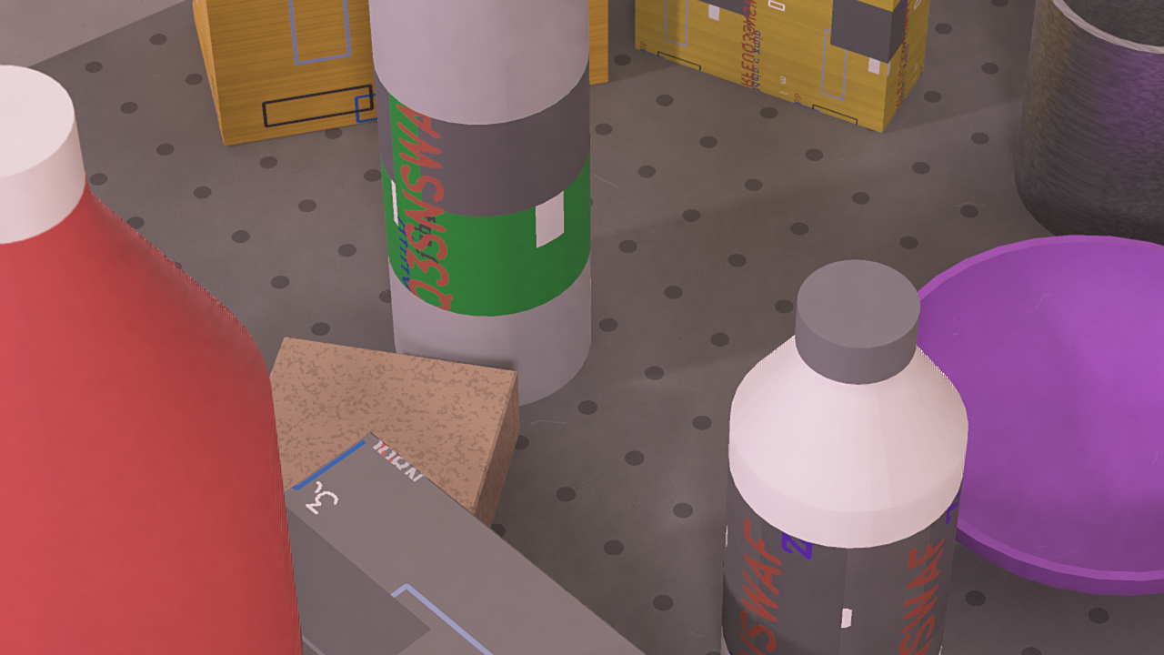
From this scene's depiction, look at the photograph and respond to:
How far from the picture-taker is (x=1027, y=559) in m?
0.83

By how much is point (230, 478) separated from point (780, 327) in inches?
14.75

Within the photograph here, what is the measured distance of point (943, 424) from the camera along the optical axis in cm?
76.9

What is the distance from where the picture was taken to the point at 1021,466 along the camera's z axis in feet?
2.94

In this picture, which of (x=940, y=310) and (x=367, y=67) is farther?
(x=367, y=67)

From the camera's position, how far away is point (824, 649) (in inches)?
31.59

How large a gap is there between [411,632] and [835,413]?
0.396 feet

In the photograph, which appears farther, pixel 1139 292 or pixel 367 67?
pixel 367 67

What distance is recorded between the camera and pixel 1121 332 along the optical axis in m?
0.92

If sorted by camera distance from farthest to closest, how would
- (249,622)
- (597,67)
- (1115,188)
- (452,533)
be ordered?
1. (597,67)
2. (1115,188)
3. (452,533)
4. (249,622)

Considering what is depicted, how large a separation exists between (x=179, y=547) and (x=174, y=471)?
15 mm

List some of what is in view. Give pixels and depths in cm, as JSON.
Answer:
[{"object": "bottle", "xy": [843, 479], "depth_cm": 75.9}]

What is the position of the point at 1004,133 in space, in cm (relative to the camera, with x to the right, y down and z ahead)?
(13.7, -6.3, 99.9)

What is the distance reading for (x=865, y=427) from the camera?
756 millimetres

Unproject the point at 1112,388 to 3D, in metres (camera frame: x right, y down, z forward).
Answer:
(0.158, 0.018, 0.916)

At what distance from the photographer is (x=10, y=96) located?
55.2cm

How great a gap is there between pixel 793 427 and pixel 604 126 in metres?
0.26

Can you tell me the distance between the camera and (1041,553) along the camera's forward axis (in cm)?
87.2
